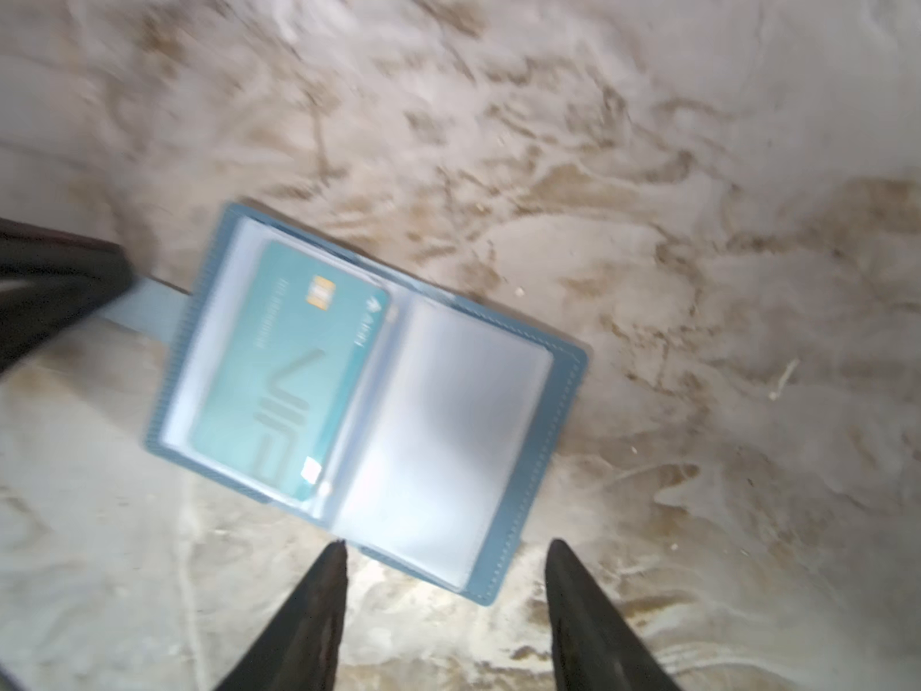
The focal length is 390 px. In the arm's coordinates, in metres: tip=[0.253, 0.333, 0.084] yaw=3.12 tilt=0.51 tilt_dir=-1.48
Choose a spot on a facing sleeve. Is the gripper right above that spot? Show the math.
Facing sleeve: at (441, 431)
Where the gripper would land: (459, 486)
Offset right in the image: about -0.006 m
Offset up in the image: about 0.020 m
Image right, in the arm's axes = (cos(yaw), sin(yaw)) = (cos(3.12), sin(3.12)) = (-1.000, 0.022)
Image up, in the arm's axes = (-sin(yaw), cos(yaw)) = (-0.022, -1.000)
Move = offset right * image right + offset up * image up = -0.006 * (-1.000, 0.022) + 0.020 * (-0.022, -1.000) = (0.006, -0.020) m
Goal = tip + move = (0.253, 0.333) + (0.006, -0.020) = (0.259, 0.313) m
Distance to move = sqrt(0.006^2 + (-0.020)^2) = 0.021 m
Lined up (within 0.02 m)? 0.021 >= 0.02, so no
